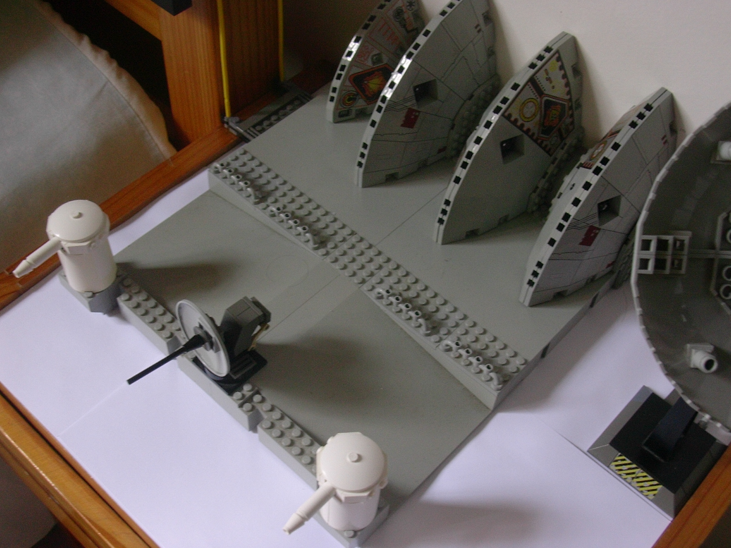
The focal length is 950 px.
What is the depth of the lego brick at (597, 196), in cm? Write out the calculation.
Edge pixels: (662, 87), (546, 301)
Real size ≈ 15.0 cm
Size in pixels = √((662 - 546)² + (301 - 87)²) = 243 px
Depth = focal length · real size / size in pixels = 950 · 15.0 / 243 = 58.6 cm
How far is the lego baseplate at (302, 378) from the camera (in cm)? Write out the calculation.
Edge pixels: (160, 224), (428, 475)
Real size ≈ 22.9 cm
Size in pixels = √((428 - 160)² + (475 - 224)²) = 367 px
Depth = focal length · real size / size in pixels = 950 · 22.9 / 367 = 59.3 cm
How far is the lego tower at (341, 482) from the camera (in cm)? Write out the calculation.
Edge pixels: (336, 434), (292, 532)
Real size ≈ 5.5 cm
Size in pixels = √((336 - 292)² + (532 - 434)²) = 107 px
Depth = focal length · real size / size in pixels = 950 · 5.5 / 107 = 48.8 cm
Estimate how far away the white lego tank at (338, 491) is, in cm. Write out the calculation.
Edge pixels: (283, 530), (375, 442)
Real size ≈ 6.5 cm
Size in pixels = √((375 - 283)² + (530 - 442)²) = 127 px
Depth = focal length · real size / size in pixels = 950 · 6.5 / 127 = 48.6 cm
